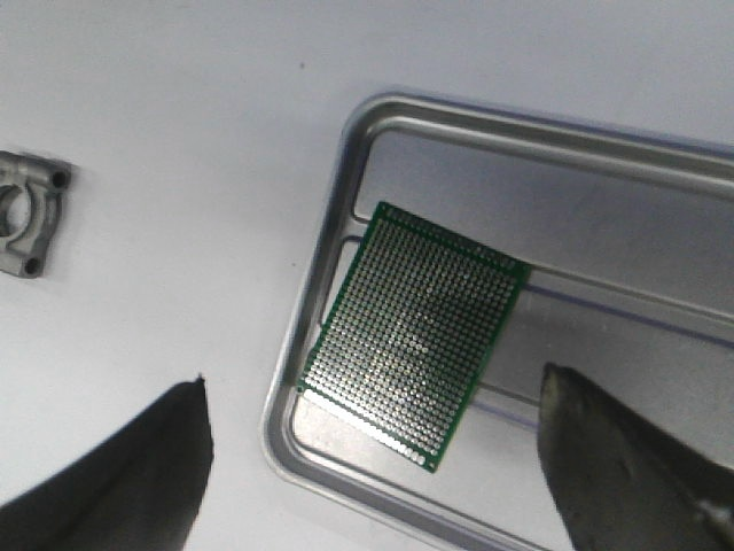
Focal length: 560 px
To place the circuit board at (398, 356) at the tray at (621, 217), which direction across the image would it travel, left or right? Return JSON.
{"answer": "right"}
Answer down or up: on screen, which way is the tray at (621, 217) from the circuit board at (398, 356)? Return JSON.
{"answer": "up"}
